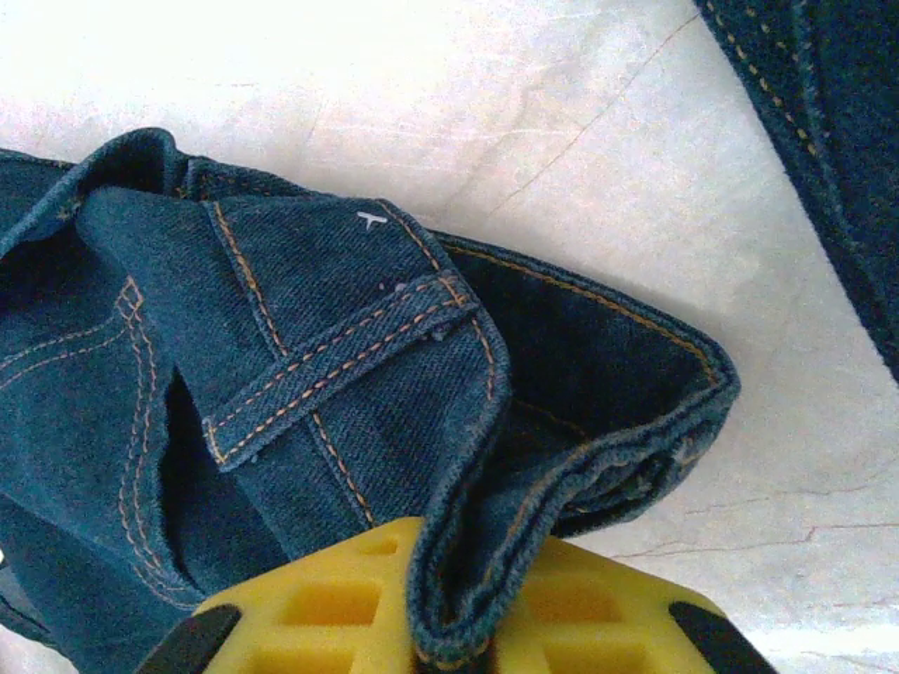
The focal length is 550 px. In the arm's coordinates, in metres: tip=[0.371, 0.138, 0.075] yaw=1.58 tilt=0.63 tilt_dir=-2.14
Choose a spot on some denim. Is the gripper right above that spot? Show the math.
Denim: pixel (257, 368)
Going straight down, the gripper lands at: (575, 445)
Offset right in the image ≈ -0.045 m
Offset up in the image ≈ 0.027 m
Image right, in the arm's axes = (cos(yaw), sin(yaw)) = (cos(1.58), sin(1.58)) = (-0.009, 1.000)
Image up, in the arm's axes = (-sin(yaw), cos(yaw)) = (-1.000, -0.009)
Move = offset right · image right + offset up · image up = -0.045 · (-0.009, 1.000) + 0.027 · (-1.000, -0.009) = (-0.027, -0.045) m
Goal = tip + move = (0.371, 0.138) + (-0.027, -0.045) = (0.344, 0.093) m
Length of the move = √((-0.027)² + (-0.045)²) = 0.052 m
Lined up (within 0.02 m)? 0.052 ≥ 0.02, so no
